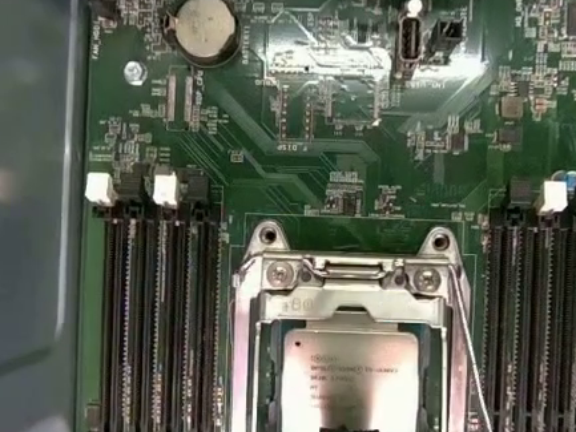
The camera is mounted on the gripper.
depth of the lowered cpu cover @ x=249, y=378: 17.0 centimetres
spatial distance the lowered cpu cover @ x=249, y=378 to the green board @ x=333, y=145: 8.1 centimetres
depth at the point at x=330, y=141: 17.3 centimetres
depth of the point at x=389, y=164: 17.1 centimetres
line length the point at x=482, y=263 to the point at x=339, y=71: 7.8 centimetres
